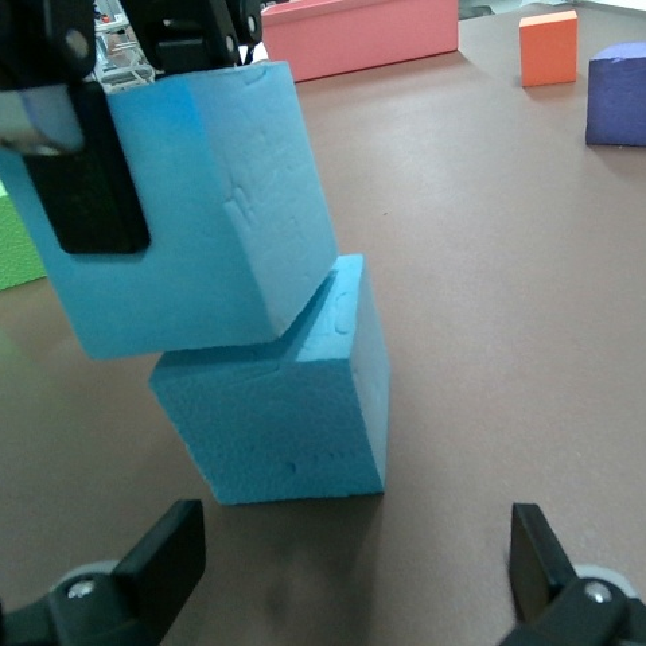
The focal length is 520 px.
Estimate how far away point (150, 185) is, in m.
0.118
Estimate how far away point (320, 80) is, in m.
0.852
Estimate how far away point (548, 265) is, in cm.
27.9
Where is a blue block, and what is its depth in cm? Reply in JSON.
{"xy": [238, 256], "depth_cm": 12.6}
